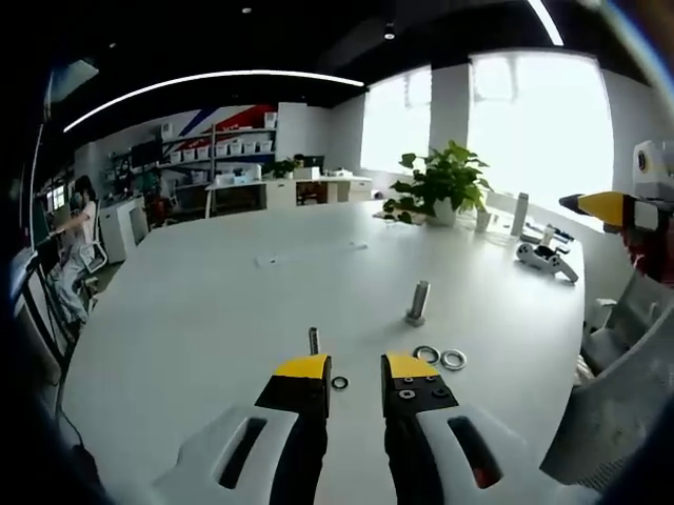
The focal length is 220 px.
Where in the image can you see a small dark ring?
(338, 384)

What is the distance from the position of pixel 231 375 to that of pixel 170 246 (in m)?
0.574

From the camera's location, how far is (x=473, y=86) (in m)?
1.812

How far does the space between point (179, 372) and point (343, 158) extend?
189.07 inches

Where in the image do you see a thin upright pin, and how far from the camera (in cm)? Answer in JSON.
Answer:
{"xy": [313, 340], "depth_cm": 21.0}

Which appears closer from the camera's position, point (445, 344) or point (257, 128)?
point (445, 344)

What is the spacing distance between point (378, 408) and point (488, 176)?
8.598 ft

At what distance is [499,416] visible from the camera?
152 mm

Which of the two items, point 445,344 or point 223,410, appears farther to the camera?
point 445,344

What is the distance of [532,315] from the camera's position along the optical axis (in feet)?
1.033

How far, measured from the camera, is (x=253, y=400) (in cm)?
17.6

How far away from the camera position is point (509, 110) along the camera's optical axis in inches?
61.88

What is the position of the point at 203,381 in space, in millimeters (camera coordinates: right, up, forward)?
(-168, -143, 181)

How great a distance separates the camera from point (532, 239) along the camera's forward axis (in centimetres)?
77.8

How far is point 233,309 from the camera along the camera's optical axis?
1.020ft

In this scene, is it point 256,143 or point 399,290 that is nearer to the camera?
point 399,290

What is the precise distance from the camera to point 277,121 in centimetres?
373.9

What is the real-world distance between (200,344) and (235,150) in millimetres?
4476

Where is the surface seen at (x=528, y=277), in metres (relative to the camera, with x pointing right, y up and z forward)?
(0.487, -0.059, 0.468)
